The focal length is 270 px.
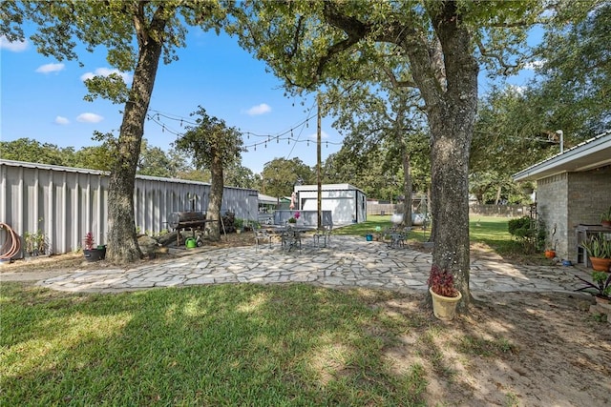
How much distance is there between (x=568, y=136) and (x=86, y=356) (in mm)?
13819

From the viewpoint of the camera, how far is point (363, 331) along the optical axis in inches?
120

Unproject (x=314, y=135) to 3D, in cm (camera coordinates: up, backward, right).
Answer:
(346, -1402, 46)

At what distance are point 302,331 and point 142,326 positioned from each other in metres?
1.83

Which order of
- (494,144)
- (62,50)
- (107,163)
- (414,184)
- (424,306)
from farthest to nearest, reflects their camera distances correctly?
(414,184)
(494,144)
(62,50)
(107,163)
(424,306)

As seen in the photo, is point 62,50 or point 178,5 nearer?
point 178,5

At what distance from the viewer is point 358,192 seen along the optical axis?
22453 millimetres

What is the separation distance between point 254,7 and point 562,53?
843 cm

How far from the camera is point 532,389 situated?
2.12 metres

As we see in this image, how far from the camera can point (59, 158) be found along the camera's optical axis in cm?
2439

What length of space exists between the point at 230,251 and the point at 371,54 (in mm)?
6228

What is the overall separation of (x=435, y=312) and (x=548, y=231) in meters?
7.00

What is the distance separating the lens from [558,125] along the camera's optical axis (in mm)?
8984

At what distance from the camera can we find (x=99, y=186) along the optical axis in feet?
26.3

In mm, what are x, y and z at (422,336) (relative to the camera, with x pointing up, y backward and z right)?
(-1427, -2936, 1249)

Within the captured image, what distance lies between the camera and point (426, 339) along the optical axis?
113 inches

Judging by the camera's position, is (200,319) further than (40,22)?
No

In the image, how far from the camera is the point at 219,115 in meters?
10.0

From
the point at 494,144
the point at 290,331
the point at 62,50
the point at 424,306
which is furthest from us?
the point at 494,144

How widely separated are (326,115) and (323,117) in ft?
1.46

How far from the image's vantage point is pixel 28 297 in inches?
160

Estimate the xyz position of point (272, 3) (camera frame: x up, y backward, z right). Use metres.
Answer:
(2.98, -4.08, -0.49)

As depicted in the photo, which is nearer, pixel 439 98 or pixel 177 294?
pixel 439 98
